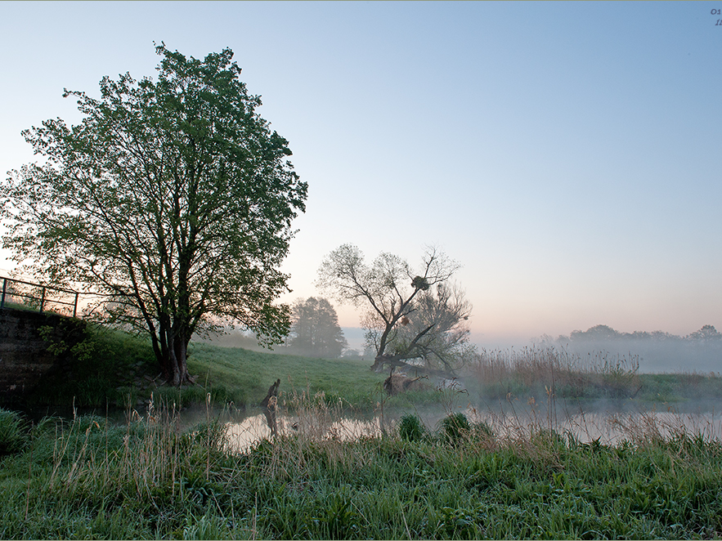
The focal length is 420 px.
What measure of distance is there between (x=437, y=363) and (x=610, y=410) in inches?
544

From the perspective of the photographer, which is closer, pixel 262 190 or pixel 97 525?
pixel 97 525

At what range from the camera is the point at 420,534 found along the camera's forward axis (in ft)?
12.2

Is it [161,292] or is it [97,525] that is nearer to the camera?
[97,525]

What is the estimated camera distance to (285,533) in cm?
374

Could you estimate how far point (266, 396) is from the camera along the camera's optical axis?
46.9 feet

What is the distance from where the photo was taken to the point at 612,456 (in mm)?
5550

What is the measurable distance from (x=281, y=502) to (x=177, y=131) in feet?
43.7

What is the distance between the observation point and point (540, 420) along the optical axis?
712 centimetres

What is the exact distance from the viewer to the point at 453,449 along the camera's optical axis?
19.7ft

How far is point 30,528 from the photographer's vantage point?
12.3ft

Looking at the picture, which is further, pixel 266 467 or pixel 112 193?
pixel 112 193

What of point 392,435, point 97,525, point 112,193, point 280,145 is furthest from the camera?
point 280,145

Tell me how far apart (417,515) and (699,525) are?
2670mm

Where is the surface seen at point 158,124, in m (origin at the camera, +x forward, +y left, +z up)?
(13.69, 6.65, 4.78)

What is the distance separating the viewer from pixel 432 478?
16.1ft

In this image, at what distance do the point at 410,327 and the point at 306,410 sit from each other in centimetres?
2503

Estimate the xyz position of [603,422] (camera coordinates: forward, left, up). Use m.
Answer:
(9.90, -5.75, -3.59)

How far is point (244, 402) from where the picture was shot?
14447mm

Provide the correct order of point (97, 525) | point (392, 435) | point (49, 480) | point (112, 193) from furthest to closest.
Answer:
point (112, 193), point (392, 435), point (49, 480), point (97, 525)

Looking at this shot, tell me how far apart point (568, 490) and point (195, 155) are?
14.3 metres

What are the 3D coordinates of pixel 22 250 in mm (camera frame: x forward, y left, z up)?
(13666, 11089, 652)

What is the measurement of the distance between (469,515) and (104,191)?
48.3ft
